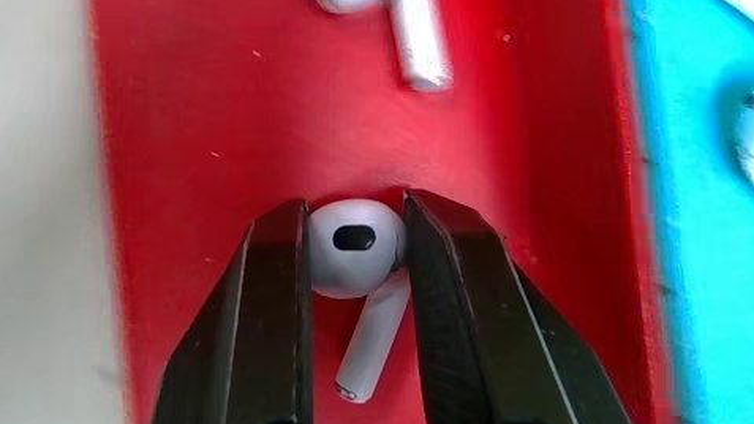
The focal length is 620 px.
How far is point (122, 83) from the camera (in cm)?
10.7
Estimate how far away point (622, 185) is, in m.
0.081
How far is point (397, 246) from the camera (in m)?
0.095
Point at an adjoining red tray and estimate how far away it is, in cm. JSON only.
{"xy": [248, 98], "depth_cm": 10.8}
